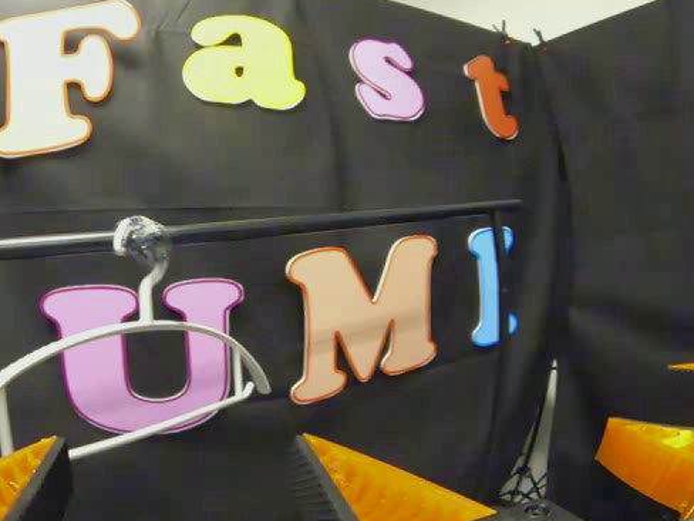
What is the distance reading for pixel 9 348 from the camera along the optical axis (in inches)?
12.05

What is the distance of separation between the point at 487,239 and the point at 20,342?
2.025 ft

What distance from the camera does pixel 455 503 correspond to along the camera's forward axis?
106 mm

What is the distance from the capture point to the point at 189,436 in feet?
1.30

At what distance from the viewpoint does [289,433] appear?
0.47 m

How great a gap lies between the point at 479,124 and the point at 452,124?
58 mm

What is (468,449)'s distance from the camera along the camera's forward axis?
61.3 cm

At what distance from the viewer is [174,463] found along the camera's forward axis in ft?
1.27

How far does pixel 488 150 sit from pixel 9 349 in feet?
2.38

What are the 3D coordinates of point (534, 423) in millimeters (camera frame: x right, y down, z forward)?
(315, 278, 631)

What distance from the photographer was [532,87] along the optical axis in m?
0.72

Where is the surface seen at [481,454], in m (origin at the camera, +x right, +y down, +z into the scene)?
(0.227, 0.320, 0.612)

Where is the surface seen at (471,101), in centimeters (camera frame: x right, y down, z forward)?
(22.9, -28.7, 71.2)

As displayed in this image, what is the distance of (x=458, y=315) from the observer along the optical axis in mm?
639

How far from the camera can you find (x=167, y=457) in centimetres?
38.2
